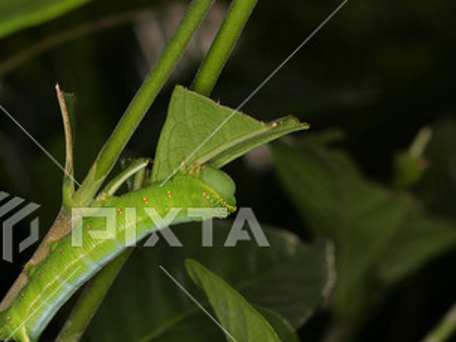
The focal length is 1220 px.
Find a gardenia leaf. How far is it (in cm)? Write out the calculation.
Position in the image: (210, 133)
Edge pixels: (159, 141), (307, 124)
Size in pixels = sqrt((307 - 159)^2 + (141 - 124)^2) = 149 px
True size ≈ 2.6 cm
Depth = focal length * true size / size in pixels = 1220 * 2.6 / 149 = 21.3 cm
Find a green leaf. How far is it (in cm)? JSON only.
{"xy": [166, 333], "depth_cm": 28.3}
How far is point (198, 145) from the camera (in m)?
0.214
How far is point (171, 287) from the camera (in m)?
0.289
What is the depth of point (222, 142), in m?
0.214
